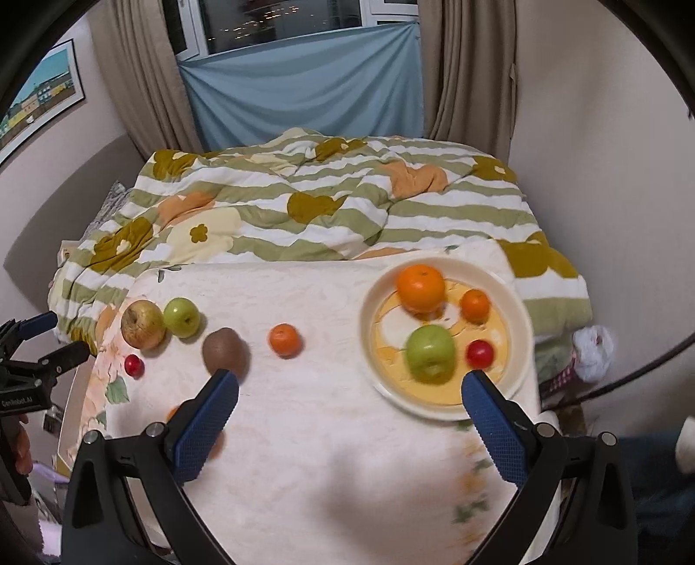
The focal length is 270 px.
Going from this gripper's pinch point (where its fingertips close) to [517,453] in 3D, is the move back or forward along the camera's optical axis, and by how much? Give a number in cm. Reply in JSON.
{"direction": "back", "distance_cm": 7.2}

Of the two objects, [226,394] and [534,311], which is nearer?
[226,394]

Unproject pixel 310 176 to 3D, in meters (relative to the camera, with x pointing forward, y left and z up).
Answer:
(0.922, 0.141, 0.451)

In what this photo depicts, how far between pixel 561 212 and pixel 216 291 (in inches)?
41.32

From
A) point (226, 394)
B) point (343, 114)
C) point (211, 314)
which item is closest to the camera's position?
point (226, 394)

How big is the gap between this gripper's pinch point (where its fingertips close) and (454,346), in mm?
139

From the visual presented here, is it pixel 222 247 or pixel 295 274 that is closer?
pixel 295 274

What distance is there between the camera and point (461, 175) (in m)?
0.817

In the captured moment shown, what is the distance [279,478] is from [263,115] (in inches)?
63.95

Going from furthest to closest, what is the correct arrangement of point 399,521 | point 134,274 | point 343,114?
point 343,114, point 134,274, point 399,521

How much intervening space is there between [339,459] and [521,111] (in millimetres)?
1375

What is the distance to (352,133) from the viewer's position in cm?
130.1

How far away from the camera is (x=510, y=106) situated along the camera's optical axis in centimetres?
82.2

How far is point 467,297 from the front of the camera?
0.280 m

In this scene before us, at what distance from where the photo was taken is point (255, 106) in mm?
1156

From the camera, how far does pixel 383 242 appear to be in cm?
65.8

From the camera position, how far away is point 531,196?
882 mm

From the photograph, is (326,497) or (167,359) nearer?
(326,497)

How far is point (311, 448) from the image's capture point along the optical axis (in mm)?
232

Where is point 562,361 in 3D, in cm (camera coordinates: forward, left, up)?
(50.2, -54.8, -16.5)

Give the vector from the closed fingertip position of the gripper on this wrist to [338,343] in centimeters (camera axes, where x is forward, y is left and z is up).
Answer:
(17.2, 1.2, -1.6)

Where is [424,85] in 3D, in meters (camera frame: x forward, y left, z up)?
(0.957, -0.371, 1.029)

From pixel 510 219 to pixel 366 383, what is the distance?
687 millimetres

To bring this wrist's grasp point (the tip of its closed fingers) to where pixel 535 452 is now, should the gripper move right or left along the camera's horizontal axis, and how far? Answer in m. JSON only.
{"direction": "right", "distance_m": 0.054}

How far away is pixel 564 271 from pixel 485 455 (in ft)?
1.425

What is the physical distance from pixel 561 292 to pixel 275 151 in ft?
3.825

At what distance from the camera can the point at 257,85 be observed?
3.450ft
